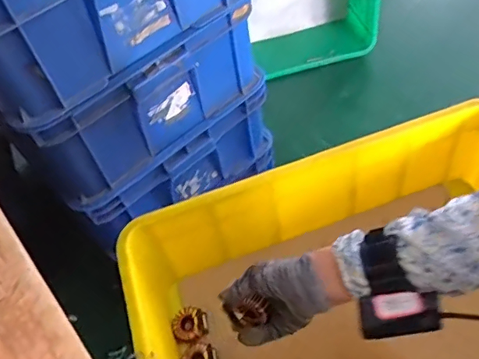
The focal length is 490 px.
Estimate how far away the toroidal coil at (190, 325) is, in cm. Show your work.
Endpoints: (171, 324), (208, 324)
Real size ≈ 5.7 cm
Apparent size = 208 − 171 = 37 px
Depth = focal length × real size / apparent size = 490 × 5.7 / 37 = 75.5 cm
